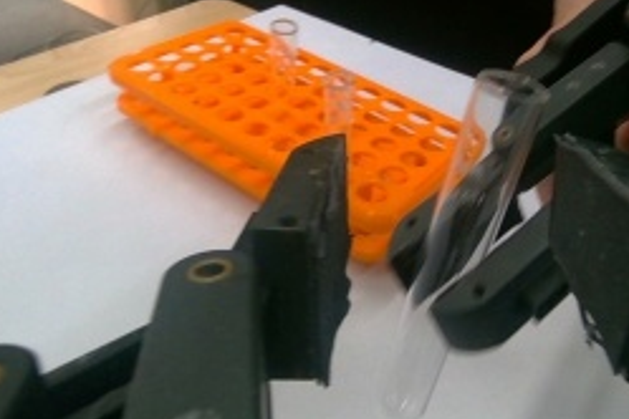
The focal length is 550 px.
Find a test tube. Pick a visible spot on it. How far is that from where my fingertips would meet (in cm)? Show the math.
Where the fingertips would meet: pixel (445, 181), depth ~ 11.2 cm
Test tube: pixel (450, 251), depth ~ 12.5 cm
Forward = object depth - fingertip depth = 12.5 - 11.2 = 1.3 cm
Right of the fingertips ~ 0.3 cm
Down from the fingertips ~ 1.6 cm
Distance = sqrt(forward**2 + right**2 + down**2) = sqrt(1.3**2 + 0.3**2 + 1.6**2) = 2.1 cm
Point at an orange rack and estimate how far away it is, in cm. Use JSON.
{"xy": [233, 112], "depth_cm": 35.8}
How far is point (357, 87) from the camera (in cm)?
40.6
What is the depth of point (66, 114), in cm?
40.8
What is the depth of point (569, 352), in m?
0.299
